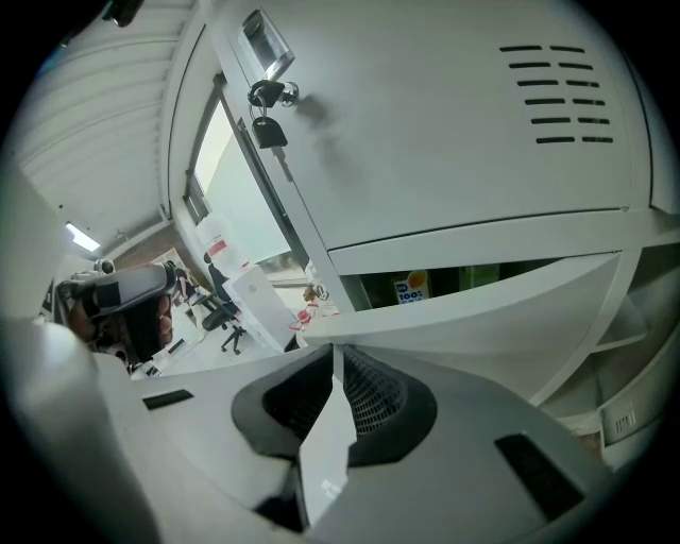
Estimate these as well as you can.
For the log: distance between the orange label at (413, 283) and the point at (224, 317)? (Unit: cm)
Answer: 221 centimeters.
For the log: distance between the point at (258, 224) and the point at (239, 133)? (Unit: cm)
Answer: 89 centimeters.
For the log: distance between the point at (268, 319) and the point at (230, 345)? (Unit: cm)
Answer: 132 centimeters.
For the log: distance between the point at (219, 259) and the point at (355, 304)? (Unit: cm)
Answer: 129 centimeters.
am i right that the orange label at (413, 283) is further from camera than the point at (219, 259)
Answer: No.
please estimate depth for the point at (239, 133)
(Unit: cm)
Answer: 93 centimeters.
